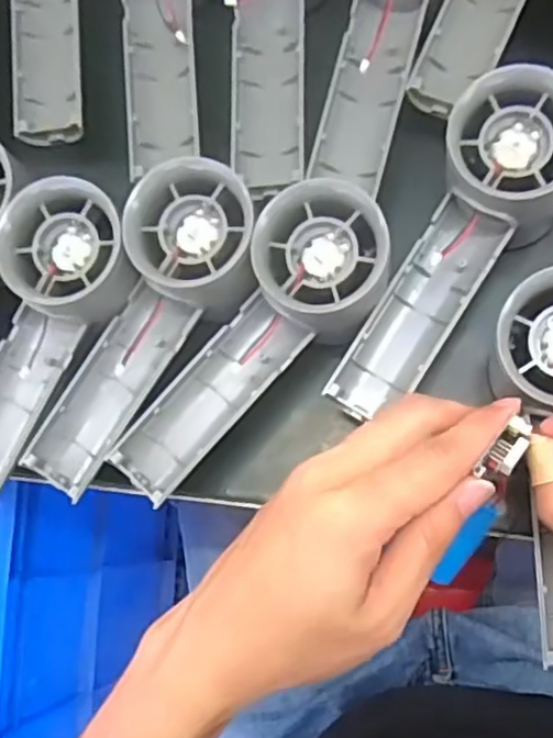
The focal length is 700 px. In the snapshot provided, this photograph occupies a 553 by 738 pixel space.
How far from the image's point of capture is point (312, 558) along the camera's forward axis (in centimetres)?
22.8

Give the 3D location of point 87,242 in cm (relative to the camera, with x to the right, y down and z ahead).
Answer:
(-8.4, -5.5, 33.6)

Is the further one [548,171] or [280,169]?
[280,169]

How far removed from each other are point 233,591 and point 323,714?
10.54 inches

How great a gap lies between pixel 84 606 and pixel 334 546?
1.387ft

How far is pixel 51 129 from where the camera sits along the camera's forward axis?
0.380 meters

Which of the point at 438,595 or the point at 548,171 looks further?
the point at 438,595

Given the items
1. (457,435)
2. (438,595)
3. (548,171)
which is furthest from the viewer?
(438,595)

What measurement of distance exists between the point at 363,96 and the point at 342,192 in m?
0.070

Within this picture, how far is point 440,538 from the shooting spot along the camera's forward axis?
24.2 centimetres

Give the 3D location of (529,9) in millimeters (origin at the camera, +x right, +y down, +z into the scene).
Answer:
(115, -159, 330)

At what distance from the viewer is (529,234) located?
34.3 centimetres

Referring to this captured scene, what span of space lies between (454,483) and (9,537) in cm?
33.5

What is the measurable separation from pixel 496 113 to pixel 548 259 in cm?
7.5

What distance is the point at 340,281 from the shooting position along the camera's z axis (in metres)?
0.305

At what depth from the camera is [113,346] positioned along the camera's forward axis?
338 millimetres

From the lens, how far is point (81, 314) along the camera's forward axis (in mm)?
340

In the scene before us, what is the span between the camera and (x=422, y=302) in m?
0.319

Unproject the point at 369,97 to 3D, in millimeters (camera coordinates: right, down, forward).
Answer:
(46, -126, 350)

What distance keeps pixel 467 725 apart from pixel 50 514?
331mm

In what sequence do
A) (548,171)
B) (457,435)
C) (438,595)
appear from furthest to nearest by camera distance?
(438,595) → (548,171) → (457,435)

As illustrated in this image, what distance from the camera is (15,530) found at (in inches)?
19.02
